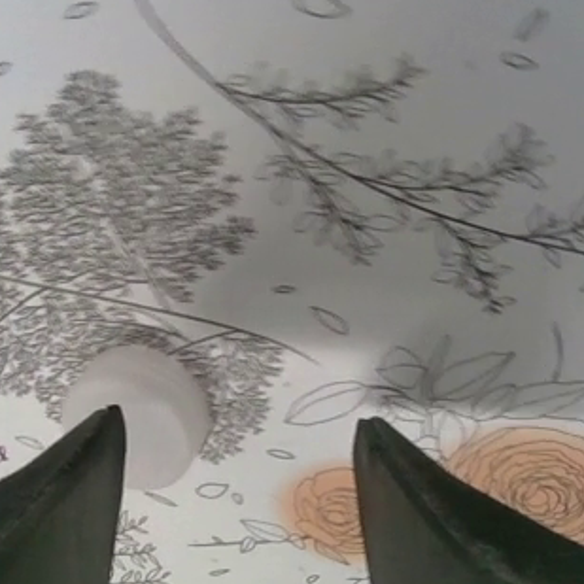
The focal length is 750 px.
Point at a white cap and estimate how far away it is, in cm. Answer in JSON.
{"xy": [140, 403], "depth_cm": 16.9}
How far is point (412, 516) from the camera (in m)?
0.097
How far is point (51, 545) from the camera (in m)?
0.094
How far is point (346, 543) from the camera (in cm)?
17.9
